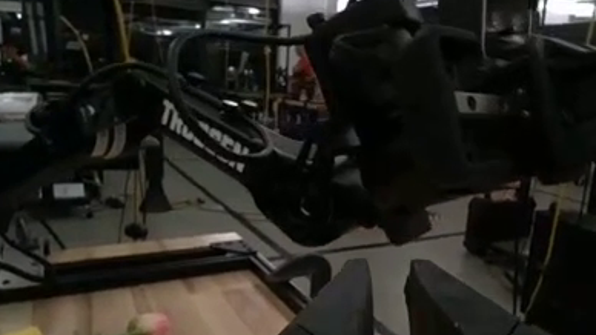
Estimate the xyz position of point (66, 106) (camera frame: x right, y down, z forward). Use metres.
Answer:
(-0.189, -0.049, 0.433)

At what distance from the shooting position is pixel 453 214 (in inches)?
160.05

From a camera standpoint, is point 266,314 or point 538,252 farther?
point 538,252

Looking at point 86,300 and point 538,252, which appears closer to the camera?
point 86,300

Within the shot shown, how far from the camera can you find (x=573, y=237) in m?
2.10

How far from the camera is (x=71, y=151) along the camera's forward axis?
44.9 centimetres

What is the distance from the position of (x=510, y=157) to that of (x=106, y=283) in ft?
2.04

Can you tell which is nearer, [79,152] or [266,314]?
[79,152]

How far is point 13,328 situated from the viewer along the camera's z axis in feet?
1.93

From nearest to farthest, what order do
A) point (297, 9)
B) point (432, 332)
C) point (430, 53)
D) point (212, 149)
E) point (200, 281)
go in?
point (432, 332), point (430, 53), point (212, 149), point (200, 281), point (297, 9)

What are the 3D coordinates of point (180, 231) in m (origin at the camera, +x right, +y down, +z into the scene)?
(-0.790, 0.438, 3.475)

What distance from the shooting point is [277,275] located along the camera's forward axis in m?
0.69

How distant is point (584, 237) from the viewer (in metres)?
2.06

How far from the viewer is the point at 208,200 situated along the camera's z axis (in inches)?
166.00

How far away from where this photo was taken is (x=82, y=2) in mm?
1300

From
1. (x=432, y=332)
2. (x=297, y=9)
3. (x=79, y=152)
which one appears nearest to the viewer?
(x=432, y=332)

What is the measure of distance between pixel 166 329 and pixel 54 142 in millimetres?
259

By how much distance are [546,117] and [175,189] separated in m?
4.40

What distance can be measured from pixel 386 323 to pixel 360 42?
220.4 cm

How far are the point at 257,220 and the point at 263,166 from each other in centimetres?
349.1

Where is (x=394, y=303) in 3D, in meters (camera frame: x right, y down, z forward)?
(0.497, 0.701, 2.509)

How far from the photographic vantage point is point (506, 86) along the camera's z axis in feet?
0.71

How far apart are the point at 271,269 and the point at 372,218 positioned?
43.4cm
